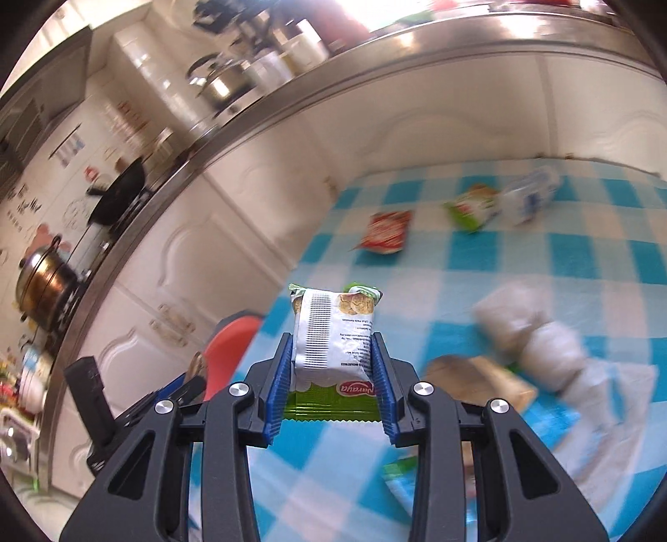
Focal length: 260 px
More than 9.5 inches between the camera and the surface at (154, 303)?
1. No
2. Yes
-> 2
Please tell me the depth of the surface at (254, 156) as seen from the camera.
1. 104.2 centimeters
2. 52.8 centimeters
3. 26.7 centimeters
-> 2
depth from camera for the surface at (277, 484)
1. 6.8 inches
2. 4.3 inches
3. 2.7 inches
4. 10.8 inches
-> 1
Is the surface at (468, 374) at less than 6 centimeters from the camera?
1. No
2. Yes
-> 1
